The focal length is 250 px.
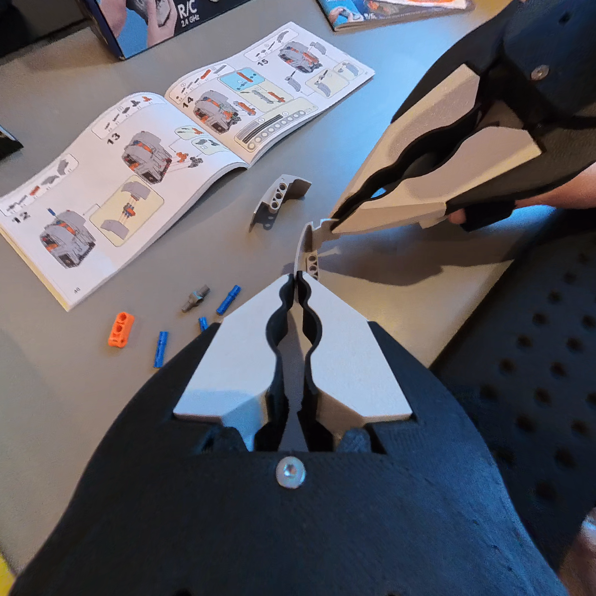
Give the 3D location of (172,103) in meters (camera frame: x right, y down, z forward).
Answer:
(-0.124, -0.192, 0.246)

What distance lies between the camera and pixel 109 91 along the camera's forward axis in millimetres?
252

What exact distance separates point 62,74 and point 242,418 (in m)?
0.399

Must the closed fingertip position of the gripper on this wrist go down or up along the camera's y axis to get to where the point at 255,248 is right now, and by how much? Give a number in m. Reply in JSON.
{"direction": "up", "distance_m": 0.026}

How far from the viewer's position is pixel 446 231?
208 millimetres

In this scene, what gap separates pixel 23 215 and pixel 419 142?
298 mm

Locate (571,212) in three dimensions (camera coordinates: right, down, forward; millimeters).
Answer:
(215, -67, 197)

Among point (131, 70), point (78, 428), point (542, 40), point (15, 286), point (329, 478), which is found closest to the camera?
point (329, 478)

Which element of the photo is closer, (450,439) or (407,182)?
(450,439)

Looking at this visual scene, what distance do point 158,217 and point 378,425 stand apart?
0.210m

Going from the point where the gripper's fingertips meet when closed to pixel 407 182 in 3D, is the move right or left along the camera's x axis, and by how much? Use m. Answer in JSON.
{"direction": "right", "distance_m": 0.060}

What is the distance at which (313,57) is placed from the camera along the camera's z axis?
273 millimetres

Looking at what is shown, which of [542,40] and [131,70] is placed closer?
[542,40]

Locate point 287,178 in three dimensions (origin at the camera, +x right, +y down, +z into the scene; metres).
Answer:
(-0.008, -0.093, 0.194)

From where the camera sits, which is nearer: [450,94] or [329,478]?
[329,478]

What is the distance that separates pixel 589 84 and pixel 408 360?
0.139 meters

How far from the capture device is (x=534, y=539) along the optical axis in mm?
126

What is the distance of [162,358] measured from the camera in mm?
168

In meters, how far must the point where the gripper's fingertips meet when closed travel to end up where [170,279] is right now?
0.103

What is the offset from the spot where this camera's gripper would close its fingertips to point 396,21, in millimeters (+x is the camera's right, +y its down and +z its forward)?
(119, -317, 147)

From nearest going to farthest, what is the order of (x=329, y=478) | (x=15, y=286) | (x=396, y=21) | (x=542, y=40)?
(x=329, y=478) < (x=542, y=40) < (x=15, y=286) < (x=396, y=21)

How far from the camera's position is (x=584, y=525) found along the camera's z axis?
0.143 m

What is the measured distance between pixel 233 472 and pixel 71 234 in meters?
0.238

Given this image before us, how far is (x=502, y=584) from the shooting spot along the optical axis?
0.038m

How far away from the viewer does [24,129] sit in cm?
23.4

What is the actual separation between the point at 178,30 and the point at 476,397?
45.0cm

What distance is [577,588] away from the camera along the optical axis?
139 millimetres
